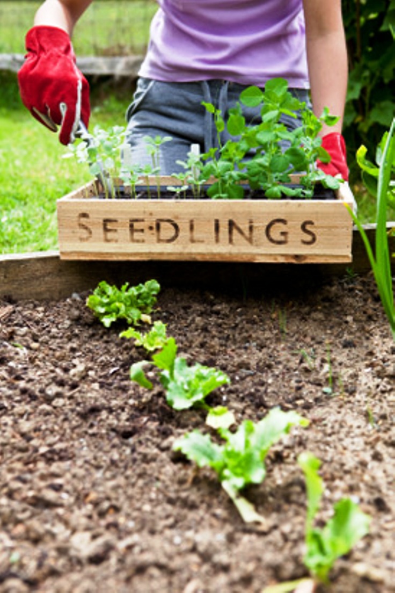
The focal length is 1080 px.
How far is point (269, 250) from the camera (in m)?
1.59
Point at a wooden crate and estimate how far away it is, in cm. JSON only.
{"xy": [204, 228], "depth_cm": 159.4}
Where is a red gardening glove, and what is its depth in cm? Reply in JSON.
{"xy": [53, 82], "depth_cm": 176.4}
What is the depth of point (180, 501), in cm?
123.9
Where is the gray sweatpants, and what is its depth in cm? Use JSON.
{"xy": [184, 117], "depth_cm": 203.2}
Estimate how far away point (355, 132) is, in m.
2.63
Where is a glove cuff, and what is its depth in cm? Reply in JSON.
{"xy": [49, 41], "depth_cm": 180.1}
